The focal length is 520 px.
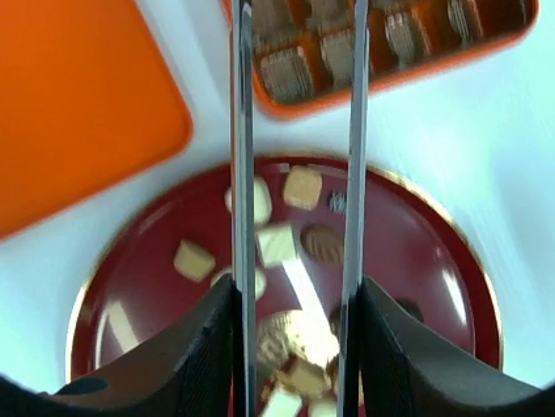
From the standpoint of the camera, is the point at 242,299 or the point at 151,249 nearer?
the point at 242,299

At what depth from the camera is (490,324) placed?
0.361m

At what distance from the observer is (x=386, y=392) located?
8.3cm

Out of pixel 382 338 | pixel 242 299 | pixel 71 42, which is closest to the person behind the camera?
pixel 382 338

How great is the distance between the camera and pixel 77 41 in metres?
0.350

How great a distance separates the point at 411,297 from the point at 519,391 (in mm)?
314

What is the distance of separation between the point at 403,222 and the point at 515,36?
14.0 cm

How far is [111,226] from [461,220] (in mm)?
251

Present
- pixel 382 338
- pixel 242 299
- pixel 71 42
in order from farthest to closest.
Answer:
pixel 71 42 > pixel 242 299 > pixel 382 338

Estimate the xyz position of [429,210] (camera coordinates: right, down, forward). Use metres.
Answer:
(0.106, 0.001, 0.351)

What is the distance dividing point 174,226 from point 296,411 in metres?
0.155

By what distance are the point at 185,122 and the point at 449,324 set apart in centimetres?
24.1

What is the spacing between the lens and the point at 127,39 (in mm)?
351

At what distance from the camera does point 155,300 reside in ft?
1.192

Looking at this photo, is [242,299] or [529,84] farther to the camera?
[529,84]

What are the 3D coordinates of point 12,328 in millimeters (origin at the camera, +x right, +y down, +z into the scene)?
(-184, 83, 363)

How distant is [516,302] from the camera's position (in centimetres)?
38.1

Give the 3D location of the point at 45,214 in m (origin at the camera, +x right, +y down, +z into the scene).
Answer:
(-0.156, 0.004, 0.354)

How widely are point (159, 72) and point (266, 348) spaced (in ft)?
0.673

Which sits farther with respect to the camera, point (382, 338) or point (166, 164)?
point (166, 164)

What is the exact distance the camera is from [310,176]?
35.2 cm

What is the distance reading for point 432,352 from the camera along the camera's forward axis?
0.088m

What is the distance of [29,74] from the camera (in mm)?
350
